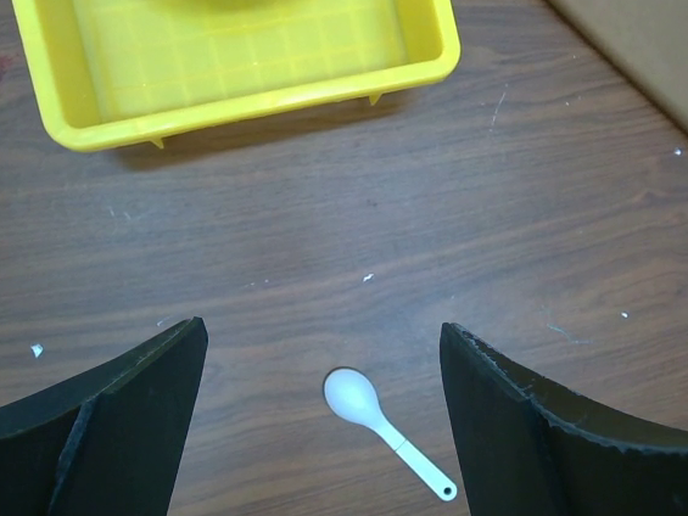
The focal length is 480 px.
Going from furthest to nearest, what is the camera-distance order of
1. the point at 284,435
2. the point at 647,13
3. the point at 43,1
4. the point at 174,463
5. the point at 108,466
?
the point at 647,13 → the point at 284,435 → the point at 43,1 → the point at 174,463 → the point at 108,466

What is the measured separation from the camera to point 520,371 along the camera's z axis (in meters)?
0.10

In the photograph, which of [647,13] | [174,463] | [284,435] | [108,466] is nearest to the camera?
[108,466]

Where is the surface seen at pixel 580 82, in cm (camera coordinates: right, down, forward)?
(18.6, -13.9, 36.8)

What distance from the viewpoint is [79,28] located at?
315mm

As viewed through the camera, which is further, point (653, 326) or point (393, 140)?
point (653, 326)

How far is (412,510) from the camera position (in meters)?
0.36

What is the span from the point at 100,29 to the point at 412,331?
303 mm

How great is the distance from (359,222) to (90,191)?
0.19 meters

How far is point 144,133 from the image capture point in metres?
0.27

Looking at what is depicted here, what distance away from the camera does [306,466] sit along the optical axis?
349mm

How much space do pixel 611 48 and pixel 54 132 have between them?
0.40 m

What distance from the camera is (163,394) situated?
0.11 meters

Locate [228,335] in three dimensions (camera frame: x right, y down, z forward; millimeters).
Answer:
(-82, 55, 338)

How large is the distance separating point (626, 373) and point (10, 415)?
16.64 inches

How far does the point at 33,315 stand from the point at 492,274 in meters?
0.33

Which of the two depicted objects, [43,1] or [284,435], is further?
[284,435]

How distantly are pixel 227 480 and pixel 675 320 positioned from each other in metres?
0.38

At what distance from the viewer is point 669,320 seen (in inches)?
15.19

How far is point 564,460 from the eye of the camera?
67 mm

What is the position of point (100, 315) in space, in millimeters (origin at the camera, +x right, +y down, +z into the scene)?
(-168, 40, 326)

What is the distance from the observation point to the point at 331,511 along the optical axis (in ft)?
1.16

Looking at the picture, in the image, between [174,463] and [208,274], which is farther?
[208,274]
